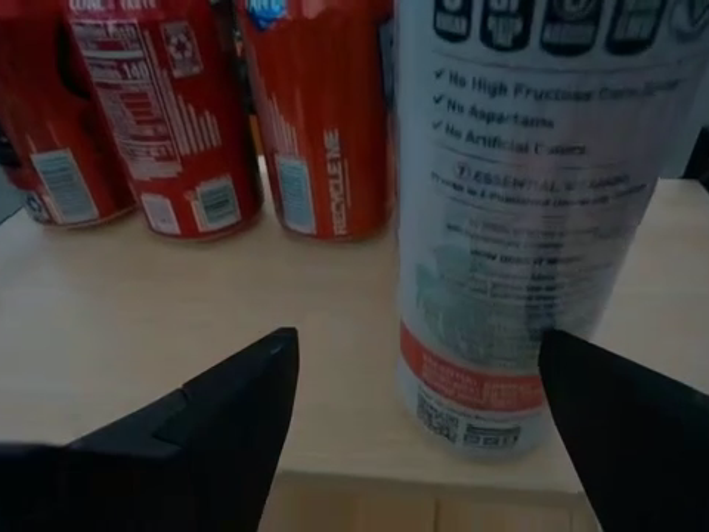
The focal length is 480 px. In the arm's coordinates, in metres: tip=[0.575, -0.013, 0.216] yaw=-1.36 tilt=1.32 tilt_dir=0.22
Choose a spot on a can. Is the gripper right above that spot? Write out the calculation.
Can: at (553, 222)
Spot straight below the gripper: (419, 512)
Error right in the image ≈ 0.024 m
Error up in the image ≈ 0.000 m
Image right, in the arm's axes = (cos(yaw), sin(yaw)) = (cos(-1.36), sin(-1.36)) = (0.209, -0.978)
Image up, in the arm's axes = (-sin(yaw), cos(yaw)) = (0.978, 0.209)
Move = error right * image right + error up * image up = 0.024 * (0.209, -0.978) + 0.000 * (0.978, 0.209) = (0.005, -0.023) m
Goal = tip + move = (0.575, -0.013) + (0.005, -0.023) = (0.580, -0.036) m
Length of the move = sqrt(0.005^2 + (-0.023)^2) = 0.024 m
Lined up (within 0.02 m)? 0.024 >= 0.02, so no
